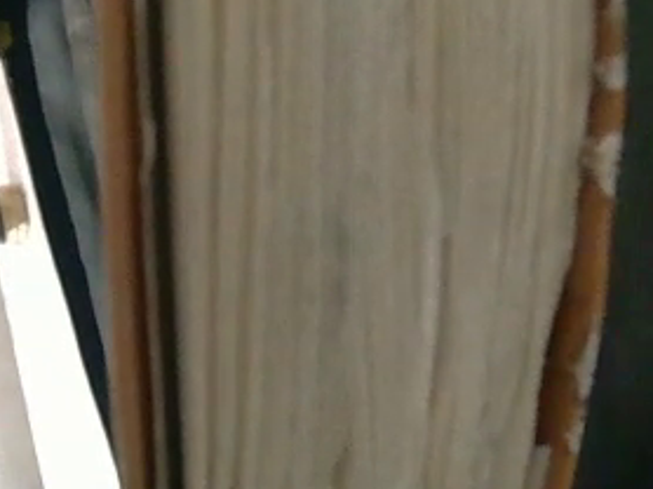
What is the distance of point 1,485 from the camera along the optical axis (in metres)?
0.78

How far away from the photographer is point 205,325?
0.05m

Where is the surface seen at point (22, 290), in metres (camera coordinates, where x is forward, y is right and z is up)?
(0.651, -0.216, -0.032)

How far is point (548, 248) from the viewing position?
0.06 metres

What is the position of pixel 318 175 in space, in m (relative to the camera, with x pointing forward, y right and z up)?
(0.053, 0.000, 0.004)

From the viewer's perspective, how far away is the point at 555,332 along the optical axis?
0.06 m

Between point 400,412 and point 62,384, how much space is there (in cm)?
59.2

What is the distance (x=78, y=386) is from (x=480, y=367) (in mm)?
552

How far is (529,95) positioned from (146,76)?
22mm

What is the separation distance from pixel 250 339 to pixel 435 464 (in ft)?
0.05

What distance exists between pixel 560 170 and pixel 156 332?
26 mm

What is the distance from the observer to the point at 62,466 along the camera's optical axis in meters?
0.67

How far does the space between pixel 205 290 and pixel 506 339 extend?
0.02 m

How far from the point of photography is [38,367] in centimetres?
66.0

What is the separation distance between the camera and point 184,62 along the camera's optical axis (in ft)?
0.17

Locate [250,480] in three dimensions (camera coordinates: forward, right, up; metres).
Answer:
(0.056, -0.005, -0.014)

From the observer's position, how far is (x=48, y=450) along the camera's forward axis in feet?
2.28

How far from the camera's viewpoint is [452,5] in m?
0.05
